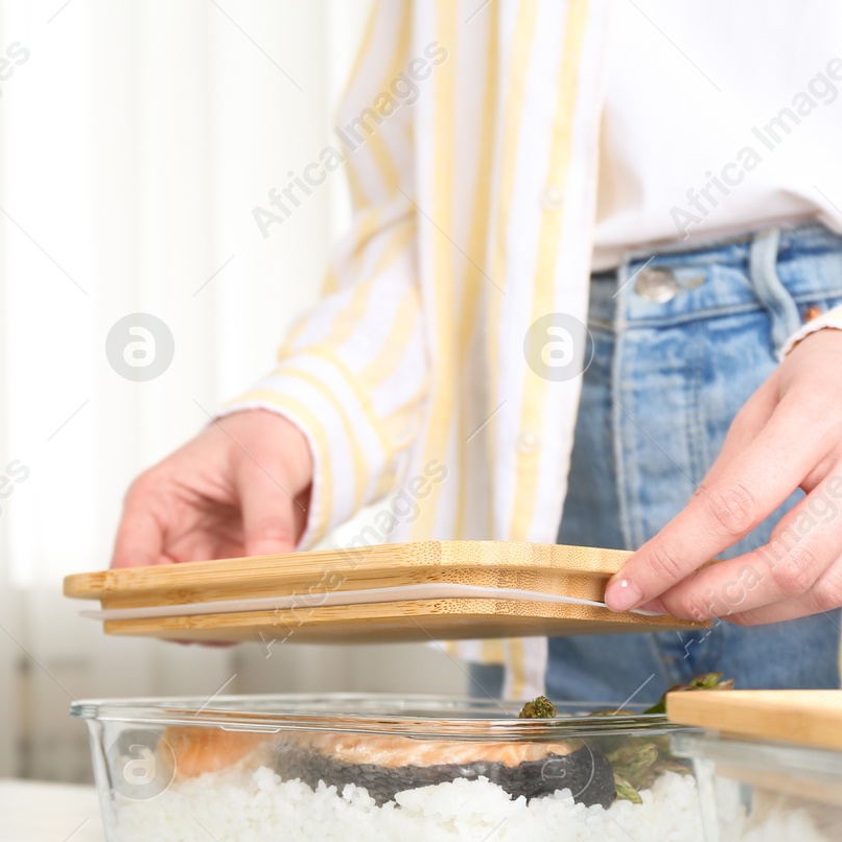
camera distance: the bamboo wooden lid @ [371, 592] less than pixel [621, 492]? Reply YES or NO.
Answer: YES.
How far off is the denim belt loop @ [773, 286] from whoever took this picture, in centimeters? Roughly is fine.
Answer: 79
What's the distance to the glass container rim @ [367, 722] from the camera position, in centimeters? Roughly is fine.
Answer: 61
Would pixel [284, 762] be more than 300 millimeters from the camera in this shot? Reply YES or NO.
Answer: YES.
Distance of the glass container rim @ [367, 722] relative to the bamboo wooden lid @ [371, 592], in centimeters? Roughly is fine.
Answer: 4
